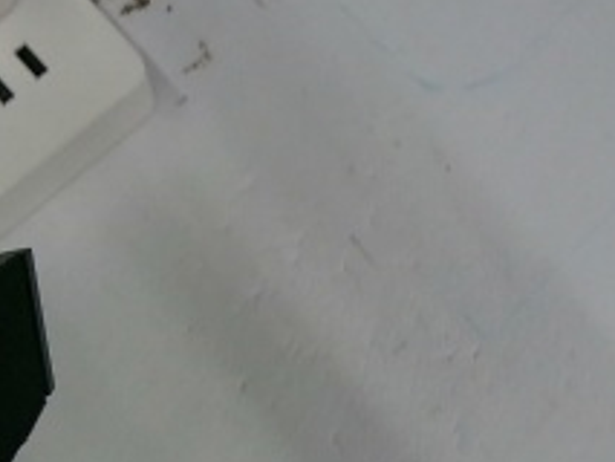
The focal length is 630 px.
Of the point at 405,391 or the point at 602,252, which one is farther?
the point at 602,252

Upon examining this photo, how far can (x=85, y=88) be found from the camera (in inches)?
8.28

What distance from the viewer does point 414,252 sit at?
0.817ft

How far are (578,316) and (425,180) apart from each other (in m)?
0.082

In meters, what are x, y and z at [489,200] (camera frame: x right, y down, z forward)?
(0.073, -0.012, 0.258)

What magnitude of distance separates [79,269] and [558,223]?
0.623ft

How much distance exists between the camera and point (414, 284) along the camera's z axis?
246 millimetres

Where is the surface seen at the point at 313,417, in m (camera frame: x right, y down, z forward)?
(0.002, 0.070, 0.231)

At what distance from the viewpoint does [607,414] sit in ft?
0.818

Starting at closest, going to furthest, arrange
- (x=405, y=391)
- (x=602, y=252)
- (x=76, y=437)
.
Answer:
1. (x=76, y=437)
2. (x=405, y=391)
3. (x=602, y=252)

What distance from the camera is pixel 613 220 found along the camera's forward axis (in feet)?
0.868

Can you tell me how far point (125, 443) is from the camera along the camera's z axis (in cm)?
21.9

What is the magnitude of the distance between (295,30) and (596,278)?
0.158 metres

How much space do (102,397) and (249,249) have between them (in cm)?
7.6

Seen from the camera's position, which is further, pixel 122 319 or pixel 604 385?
pixel 604 385

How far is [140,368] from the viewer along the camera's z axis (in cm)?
22.4

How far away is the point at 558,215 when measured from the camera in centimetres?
26.1

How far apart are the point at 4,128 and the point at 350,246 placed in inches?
5.10

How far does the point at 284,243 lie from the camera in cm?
24.1

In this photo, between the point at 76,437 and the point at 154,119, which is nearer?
the point at 76,437

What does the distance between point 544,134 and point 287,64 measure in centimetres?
11.0

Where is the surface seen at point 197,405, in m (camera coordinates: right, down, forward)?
(-0.040, 0.064, 0.225)

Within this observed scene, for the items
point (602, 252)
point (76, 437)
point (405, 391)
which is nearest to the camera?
point (76, 437)
